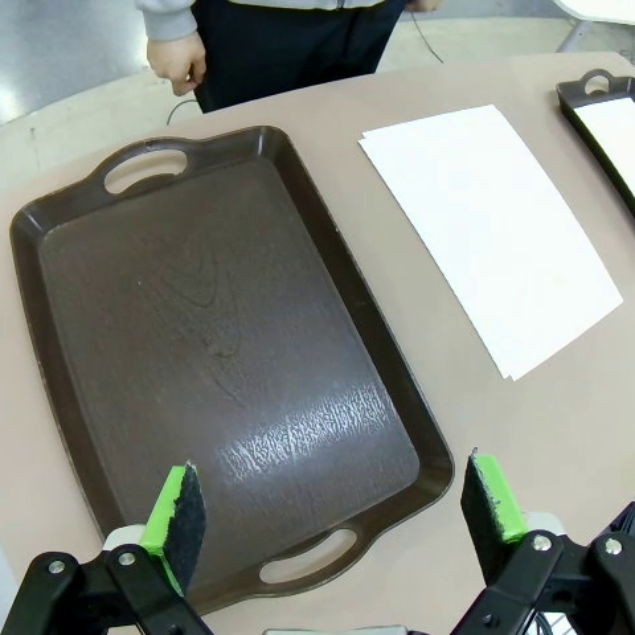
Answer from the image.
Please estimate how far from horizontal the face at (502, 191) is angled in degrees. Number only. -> 0
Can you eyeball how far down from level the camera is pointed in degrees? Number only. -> 69
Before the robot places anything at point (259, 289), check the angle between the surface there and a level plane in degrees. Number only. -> 0
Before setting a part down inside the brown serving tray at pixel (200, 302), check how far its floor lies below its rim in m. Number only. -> 0.021
